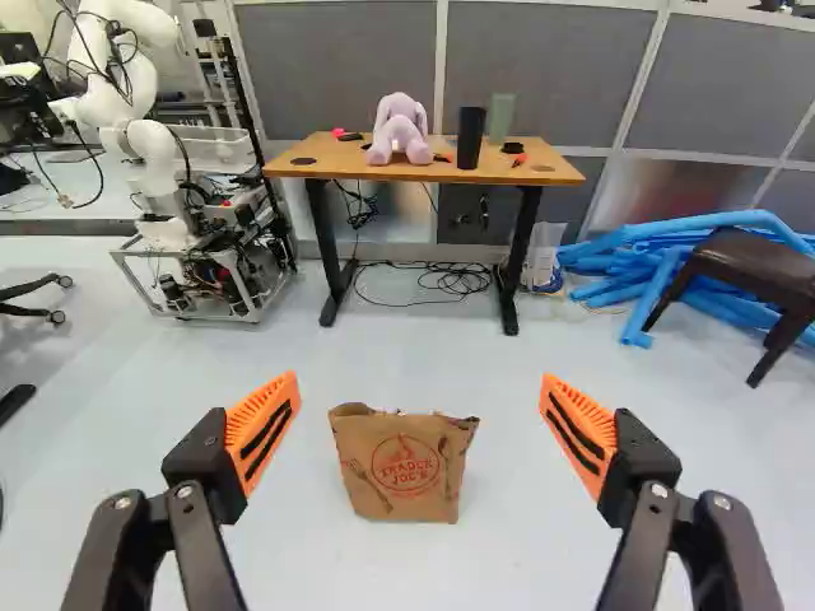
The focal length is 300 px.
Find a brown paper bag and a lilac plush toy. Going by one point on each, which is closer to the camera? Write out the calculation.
Brown paper bag: pixel (400, 458), depth ≈ 76.3 cm
Lilac plush toy: pixel (400, 127), depth ≈ 96.2 cm
Comparison: 76.3 < 96.2
Closer to the camera: brown paper bag
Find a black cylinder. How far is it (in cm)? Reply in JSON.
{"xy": [471, 120], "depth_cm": 93.5}
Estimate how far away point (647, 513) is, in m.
0.098
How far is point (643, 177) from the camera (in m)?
1.462
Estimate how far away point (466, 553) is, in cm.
80.1
